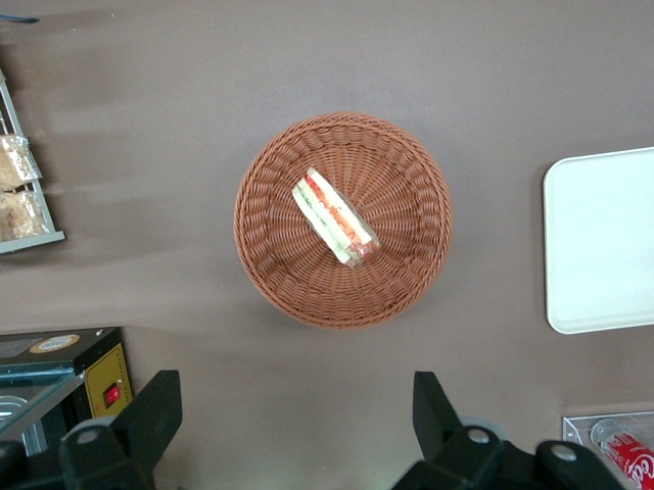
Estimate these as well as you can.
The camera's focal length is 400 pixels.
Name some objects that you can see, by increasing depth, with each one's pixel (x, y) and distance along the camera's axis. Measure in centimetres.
plastic-wrapped bread: [329, 213], 49.2 cm
plastic-wrapped bread: [17, 165], 55.1 cm
brown wicker basket: [391, 180], 56.2 cm
plastic-wrapped bread: [21, 215], 56.5 cm
white tray: [599, 209], 57.5 cm
red soda can: [635, 459], 57.6 cm

